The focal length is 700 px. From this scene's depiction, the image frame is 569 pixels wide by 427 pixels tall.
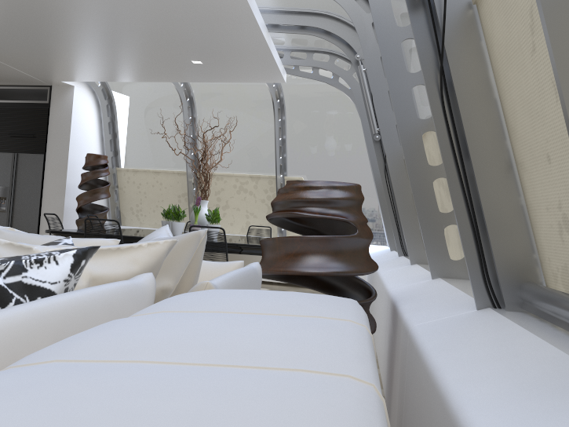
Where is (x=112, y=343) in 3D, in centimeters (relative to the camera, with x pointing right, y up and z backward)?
(-22, -16, -90)

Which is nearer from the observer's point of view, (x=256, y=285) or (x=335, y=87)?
(x=256, y=285)

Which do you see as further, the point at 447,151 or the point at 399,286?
the point at 399,286

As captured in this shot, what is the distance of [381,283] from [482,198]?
2764mm

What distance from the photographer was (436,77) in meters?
2.72

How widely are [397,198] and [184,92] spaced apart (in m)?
6.33

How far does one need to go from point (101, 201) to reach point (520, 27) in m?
10.6

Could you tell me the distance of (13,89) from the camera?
11844 millimetres

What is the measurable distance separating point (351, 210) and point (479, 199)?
0.92 meters

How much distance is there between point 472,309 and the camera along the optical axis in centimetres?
274

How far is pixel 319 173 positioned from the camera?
11.0 meters

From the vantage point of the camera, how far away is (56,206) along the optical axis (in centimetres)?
1111

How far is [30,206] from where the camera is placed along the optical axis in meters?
11.3

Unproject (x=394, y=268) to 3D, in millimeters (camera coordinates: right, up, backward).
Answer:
(940, -466, -5924)

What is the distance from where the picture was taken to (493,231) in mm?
2608

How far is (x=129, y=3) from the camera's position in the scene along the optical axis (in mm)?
6403

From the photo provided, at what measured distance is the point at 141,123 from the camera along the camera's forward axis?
1183 centimetres

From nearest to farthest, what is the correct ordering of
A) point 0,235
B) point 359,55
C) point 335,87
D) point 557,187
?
point 557,187 < point 0,235 < point 359,55 < point 335,87

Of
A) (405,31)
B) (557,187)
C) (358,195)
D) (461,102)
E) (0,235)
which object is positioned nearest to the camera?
(557,187)

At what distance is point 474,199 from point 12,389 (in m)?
2.29

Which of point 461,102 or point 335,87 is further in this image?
point 335,87

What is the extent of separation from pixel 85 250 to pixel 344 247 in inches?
82.1

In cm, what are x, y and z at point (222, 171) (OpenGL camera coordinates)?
(-102, 70, -1154)
